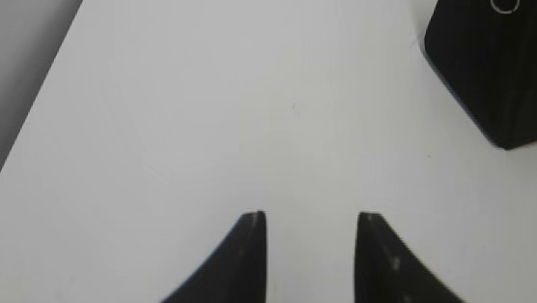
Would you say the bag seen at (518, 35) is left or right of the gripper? right
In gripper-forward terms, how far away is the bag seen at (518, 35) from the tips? 27.6 centimetres
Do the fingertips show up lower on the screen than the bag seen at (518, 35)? yes
